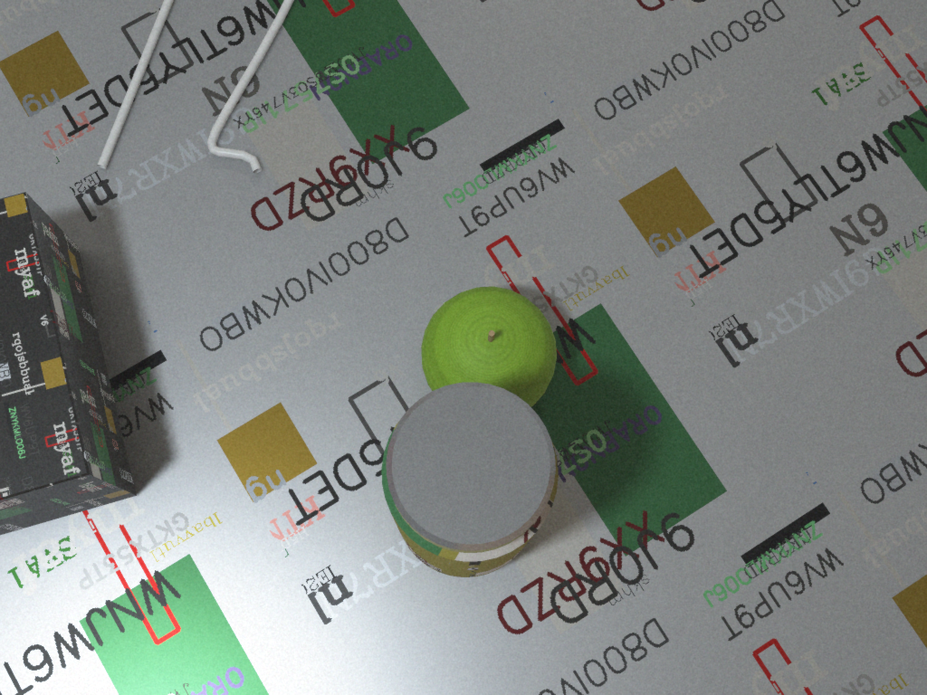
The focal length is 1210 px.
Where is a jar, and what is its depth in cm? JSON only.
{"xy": [469, 478], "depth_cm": 40.7}
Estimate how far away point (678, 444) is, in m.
0.553
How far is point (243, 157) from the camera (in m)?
0.578
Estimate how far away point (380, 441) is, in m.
0.551
